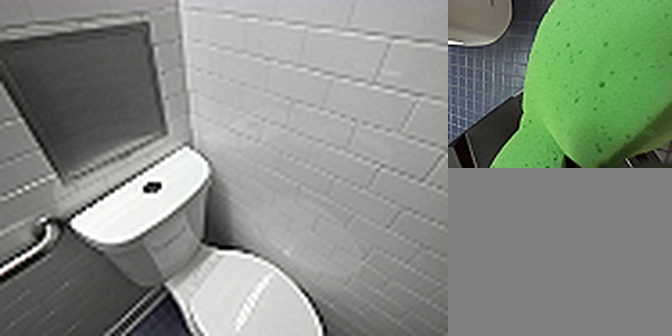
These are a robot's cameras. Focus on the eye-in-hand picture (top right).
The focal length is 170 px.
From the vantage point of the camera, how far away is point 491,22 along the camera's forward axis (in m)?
0.56

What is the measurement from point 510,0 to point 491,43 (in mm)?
182

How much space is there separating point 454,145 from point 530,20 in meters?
0.47

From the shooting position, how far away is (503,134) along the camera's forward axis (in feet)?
1.39

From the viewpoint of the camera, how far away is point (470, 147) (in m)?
0.49

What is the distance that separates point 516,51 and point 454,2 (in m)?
0.25

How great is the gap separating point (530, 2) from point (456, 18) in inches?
9.77

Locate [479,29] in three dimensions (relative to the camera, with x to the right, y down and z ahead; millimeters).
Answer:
(-271, -183, 557)

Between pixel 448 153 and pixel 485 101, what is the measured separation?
0.29 metres

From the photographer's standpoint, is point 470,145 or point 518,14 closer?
point 470,145

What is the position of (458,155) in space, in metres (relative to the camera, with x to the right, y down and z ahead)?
(-0.291, 0.206, 0.468)

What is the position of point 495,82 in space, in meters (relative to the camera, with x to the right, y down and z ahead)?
(-0.272, -0.008, 0.696)

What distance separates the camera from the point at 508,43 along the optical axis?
64.3 cm

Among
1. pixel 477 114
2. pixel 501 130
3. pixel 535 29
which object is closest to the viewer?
pixel 501 130

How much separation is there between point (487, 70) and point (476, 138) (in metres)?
0.31

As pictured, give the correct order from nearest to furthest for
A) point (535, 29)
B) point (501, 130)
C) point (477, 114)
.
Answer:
point (501, 130), point (535, 29), point (477, 114)

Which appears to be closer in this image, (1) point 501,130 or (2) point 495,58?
(1) point 501,130

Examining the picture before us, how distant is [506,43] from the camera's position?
64.6 centimetres

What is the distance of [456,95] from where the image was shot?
793 mm

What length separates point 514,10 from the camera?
61.3 cm

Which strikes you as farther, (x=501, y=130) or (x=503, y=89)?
(x=503, y=89)

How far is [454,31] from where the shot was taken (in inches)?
19.61

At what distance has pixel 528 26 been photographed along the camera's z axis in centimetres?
60.4
